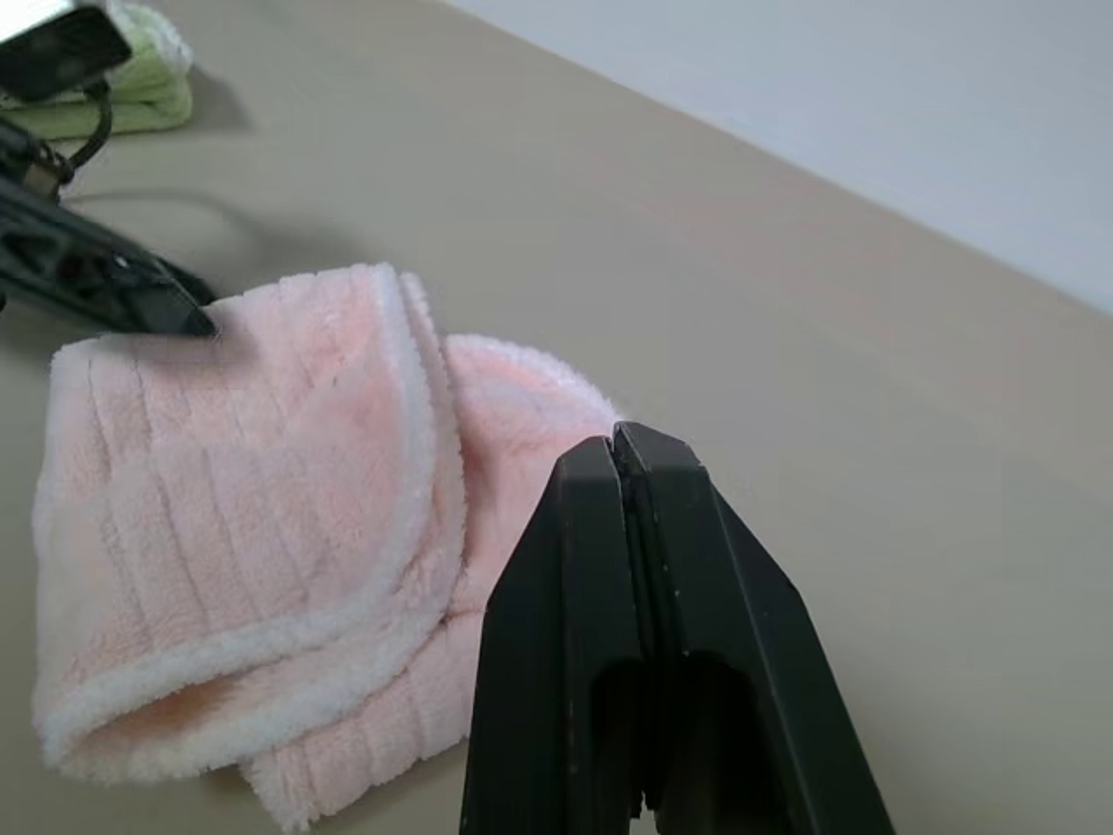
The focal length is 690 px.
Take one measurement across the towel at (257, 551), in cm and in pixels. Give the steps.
Physical size: about 14.7 cm
Edge pixels: (148, 779), (392, 271)
Size in pixels = sqrt((392 - 148)^2 + (779 - 271)^2) = 564 px
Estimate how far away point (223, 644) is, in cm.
13.2
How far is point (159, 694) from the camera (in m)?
0.122
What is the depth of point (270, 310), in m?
0.208
